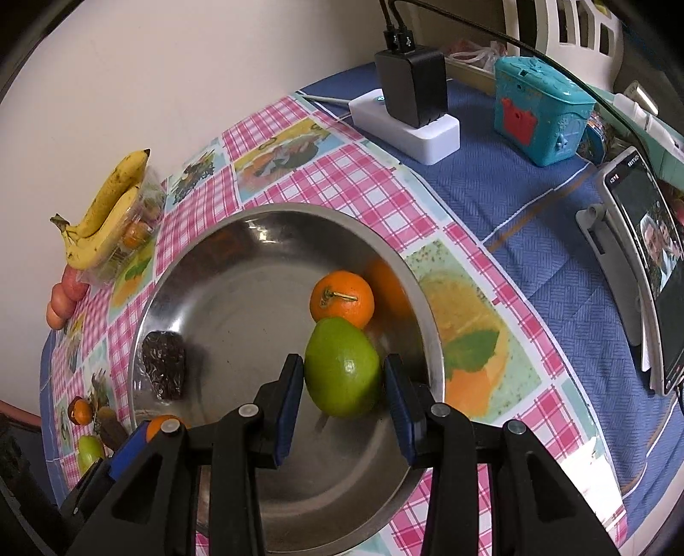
point (422, 303) depth value: 12 centimeters.
point (303, 155) vs point (358, 487) closest: Point (358, 487).
point (243, 321) distance from viewpoint: 18 centimeters.
